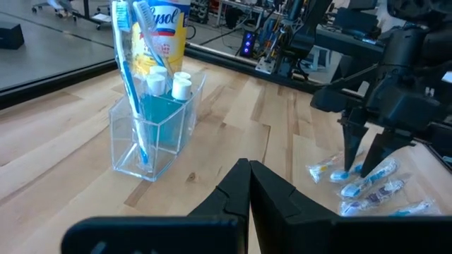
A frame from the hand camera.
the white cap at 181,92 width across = 22 mm.
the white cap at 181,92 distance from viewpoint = 278 mm.
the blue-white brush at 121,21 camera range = 246 mm.
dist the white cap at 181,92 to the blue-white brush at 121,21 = 98 mm.
